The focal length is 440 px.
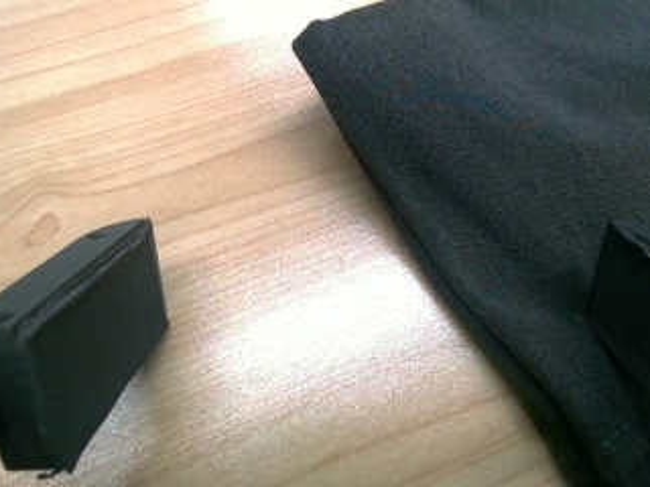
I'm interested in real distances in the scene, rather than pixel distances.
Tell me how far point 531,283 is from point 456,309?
0.02 m

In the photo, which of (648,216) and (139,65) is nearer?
(648,216)

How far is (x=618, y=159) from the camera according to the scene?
94 millimetres

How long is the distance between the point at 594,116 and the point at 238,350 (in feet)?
0.32

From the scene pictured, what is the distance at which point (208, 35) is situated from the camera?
13.1 cm

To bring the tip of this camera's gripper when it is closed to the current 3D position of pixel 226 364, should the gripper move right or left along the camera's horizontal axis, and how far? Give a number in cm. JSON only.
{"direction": "left", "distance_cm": 3.6}

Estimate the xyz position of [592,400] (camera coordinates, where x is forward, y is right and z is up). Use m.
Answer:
(0.076, 0.048, -0.028)

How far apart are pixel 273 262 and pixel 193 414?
36mm

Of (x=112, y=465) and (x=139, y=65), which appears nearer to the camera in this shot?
(x=112, y=465)

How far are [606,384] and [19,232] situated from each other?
130 millimetres

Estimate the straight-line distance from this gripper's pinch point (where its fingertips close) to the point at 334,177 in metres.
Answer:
0.02

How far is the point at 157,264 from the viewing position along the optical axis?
85mm

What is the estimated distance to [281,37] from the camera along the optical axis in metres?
0.13

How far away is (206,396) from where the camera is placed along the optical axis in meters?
0.09

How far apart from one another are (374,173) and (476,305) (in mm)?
36

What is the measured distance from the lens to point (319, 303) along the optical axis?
9.8 centimetres

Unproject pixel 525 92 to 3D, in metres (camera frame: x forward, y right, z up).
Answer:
(0.101, 0.047, 0.036)

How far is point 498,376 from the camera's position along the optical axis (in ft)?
0.27

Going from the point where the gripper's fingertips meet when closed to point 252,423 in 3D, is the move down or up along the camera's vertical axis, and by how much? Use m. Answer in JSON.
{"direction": "down", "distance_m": 0.034}

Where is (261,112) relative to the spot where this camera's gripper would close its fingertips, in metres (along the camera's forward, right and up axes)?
(0.009, -0.033, 0.037)

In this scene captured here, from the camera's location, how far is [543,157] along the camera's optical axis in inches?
3.68

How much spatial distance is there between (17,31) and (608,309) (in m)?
0.17

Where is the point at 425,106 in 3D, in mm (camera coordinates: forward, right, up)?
(97, 22, 31)

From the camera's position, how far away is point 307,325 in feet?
0.32
